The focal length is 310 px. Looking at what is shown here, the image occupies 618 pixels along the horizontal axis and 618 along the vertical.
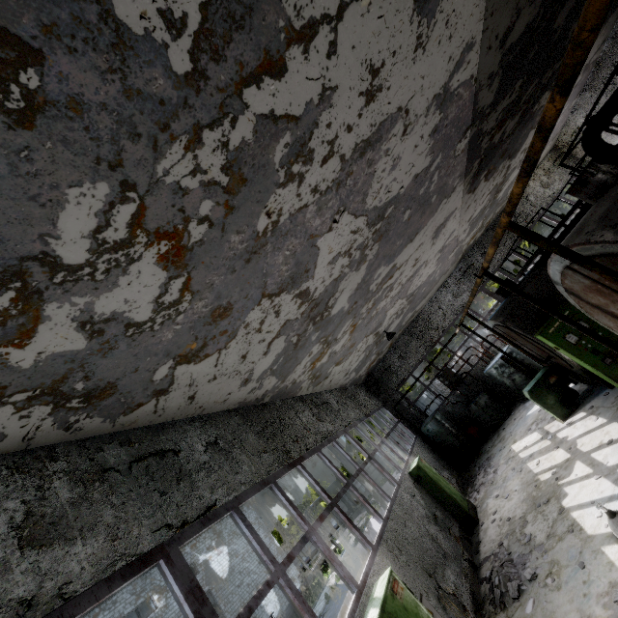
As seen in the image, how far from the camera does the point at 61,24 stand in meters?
1.97

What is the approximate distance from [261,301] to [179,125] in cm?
319

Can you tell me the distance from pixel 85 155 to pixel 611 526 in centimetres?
919

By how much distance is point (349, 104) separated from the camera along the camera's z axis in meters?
4.22

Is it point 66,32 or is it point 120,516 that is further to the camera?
point 120,516

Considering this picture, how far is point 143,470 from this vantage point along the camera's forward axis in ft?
15.0

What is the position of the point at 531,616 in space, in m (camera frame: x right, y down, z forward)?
(4.19, 5.79, 5.82)

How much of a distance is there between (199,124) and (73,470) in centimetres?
441

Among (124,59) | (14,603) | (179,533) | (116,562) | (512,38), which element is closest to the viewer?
(124,59)

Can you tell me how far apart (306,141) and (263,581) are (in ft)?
131

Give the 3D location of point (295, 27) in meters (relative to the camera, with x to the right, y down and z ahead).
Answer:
(-0.13, -2.79, 3.06)

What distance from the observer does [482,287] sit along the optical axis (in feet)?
60.2

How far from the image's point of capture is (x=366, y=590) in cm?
537

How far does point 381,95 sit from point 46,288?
491cm

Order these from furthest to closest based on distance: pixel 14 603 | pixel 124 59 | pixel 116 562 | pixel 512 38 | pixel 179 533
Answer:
1. pixel 512 38
2. pixel 179 533
3. pixel 116 562
4. pixel 14 603
5. pixel 124 59

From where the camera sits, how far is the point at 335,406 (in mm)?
12672

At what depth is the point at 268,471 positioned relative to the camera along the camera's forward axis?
21.0 ft

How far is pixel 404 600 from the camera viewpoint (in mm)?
5051

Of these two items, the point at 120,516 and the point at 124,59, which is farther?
the point at 120,516

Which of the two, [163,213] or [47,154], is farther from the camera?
[163,213]

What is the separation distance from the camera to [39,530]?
3.21 meters

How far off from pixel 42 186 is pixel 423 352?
1923cm

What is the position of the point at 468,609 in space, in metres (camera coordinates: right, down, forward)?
(3.51, 6.60, 6.78)
